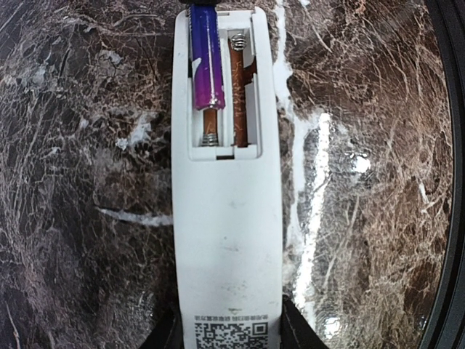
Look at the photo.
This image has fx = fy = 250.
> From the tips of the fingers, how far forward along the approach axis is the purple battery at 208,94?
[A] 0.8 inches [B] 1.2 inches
A
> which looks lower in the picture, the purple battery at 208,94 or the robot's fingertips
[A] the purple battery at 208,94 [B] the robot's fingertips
B
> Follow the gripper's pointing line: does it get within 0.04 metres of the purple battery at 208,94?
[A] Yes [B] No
B
